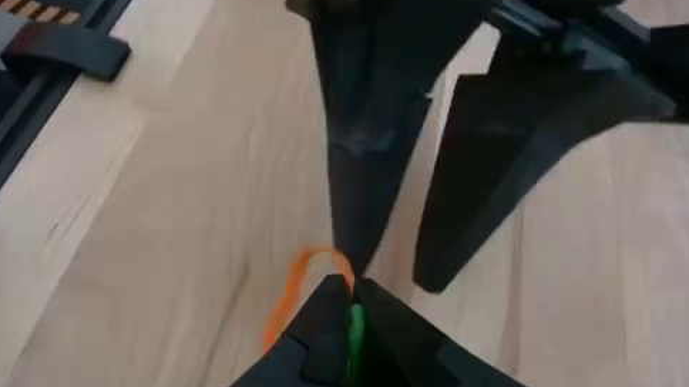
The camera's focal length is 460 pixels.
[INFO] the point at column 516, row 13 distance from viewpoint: 0.131 m
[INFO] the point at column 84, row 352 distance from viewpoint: 0.163 m
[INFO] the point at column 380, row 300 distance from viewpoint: 0.089 m
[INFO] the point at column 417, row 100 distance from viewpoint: 0.115 m
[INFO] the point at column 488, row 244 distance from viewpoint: 0.215 m
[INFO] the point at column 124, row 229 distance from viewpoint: 0.190 m
